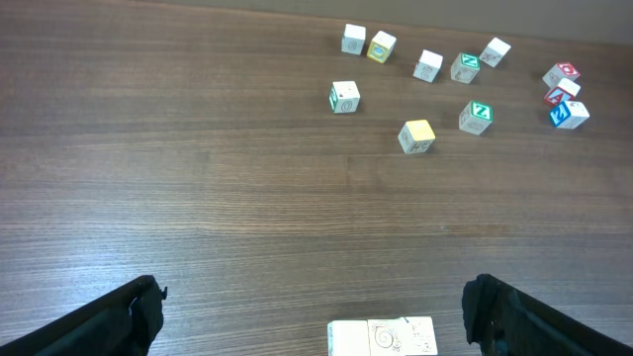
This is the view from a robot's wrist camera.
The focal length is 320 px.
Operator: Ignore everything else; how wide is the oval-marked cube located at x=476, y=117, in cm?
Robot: 4.1
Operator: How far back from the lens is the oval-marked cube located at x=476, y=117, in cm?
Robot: 42.3
